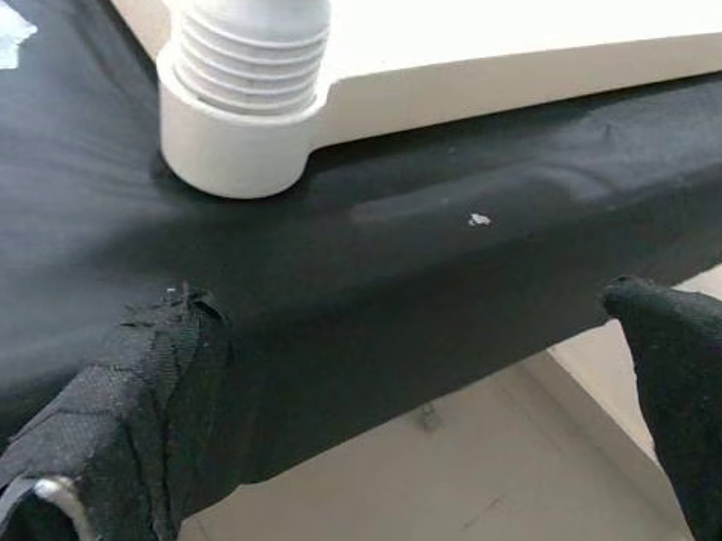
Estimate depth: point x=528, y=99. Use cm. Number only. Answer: 31.1
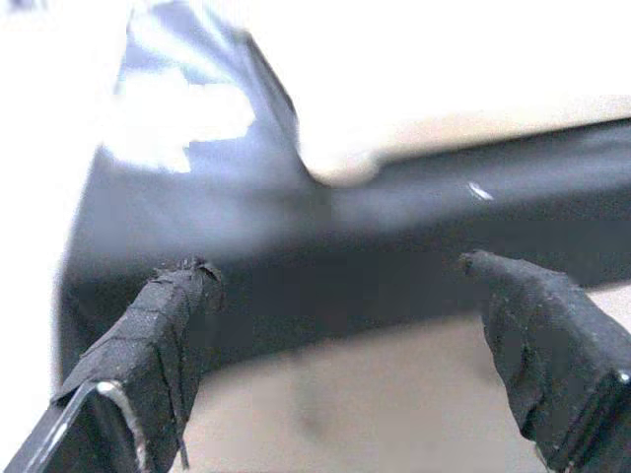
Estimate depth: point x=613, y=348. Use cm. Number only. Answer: 6.4
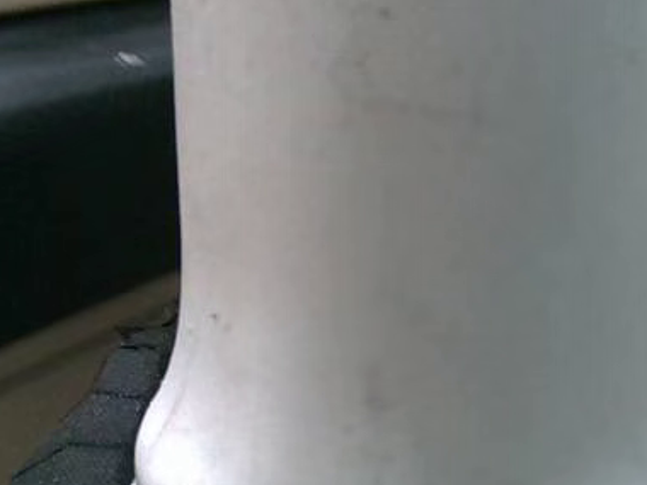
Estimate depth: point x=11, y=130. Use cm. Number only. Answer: 24.6
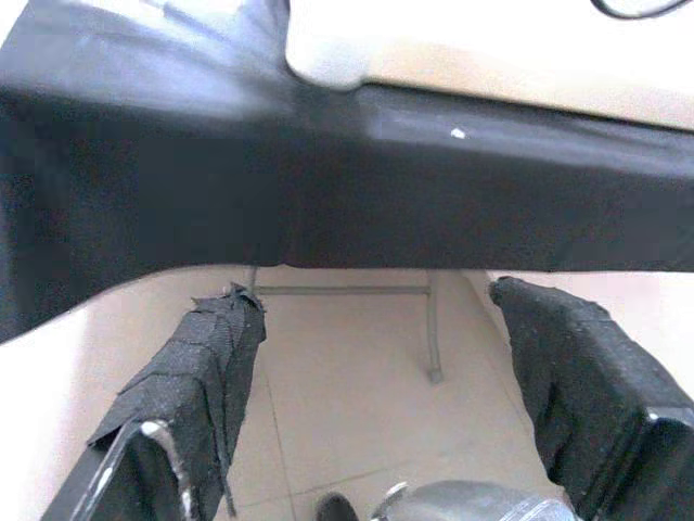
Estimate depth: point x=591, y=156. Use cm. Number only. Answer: 34.4
